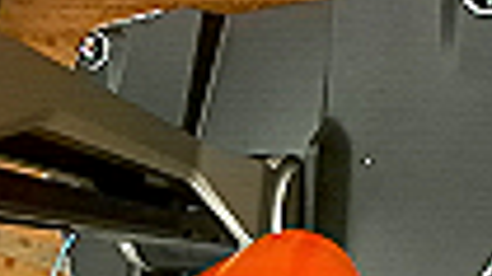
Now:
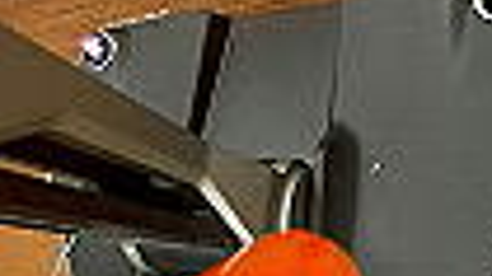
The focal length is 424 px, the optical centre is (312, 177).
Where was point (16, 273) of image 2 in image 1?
hidden
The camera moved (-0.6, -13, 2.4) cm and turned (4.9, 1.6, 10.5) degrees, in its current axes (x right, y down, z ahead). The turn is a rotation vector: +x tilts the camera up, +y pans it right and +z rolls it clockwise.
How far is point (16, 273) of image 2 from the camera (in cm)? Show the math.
Same point in image 1: hidden, so can't triangulate
Depth by eye ≈ 95.3 cm
